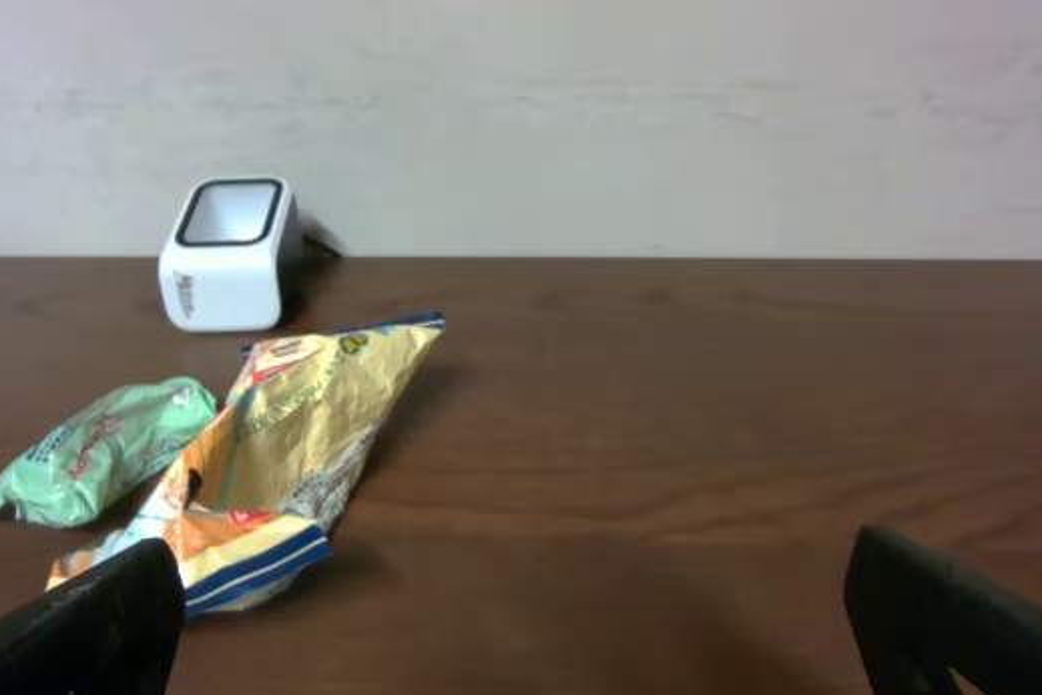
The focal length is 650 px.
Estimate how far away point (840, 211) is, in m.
0.576
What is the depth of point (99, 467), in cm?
32.2
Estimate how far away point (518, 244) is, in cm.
60.9
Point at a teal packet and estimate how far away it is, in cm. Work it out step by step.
Location: (123, 438)
Edge pixels: (69, 420), (123, 495)
Size in pixels = √((123 - 69)² + (495 - 420)²) = 92 px
Real size ≈ 4.7 cm
Depth = focal length × real size / size in pixels = 650 × 4.7 / 92 = 33.2 cm
